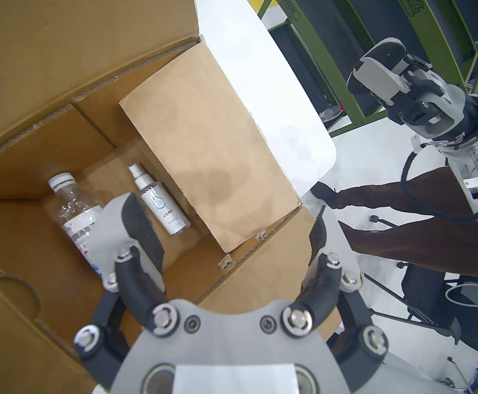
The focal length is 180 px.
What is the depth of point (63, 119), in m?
0.167
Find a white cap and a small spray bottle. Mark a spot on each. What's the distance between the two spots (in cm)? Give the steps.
White cap: at (62, 182), depth ≈ 24.0 cm
Small spray bottle: at (161, 208), depth ≈ 28.8 cm
Offset in the image plane ≈ 13.2 cm
Depth offset = 28.8 − 24.0 = 4.8 cm
Total distance = √(offset in the image plane² + depth offset²) = √(13.2² + 4.8²) = 14.0 cm
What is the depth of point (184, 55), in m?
0.195
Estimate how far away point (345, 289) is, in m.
0.077
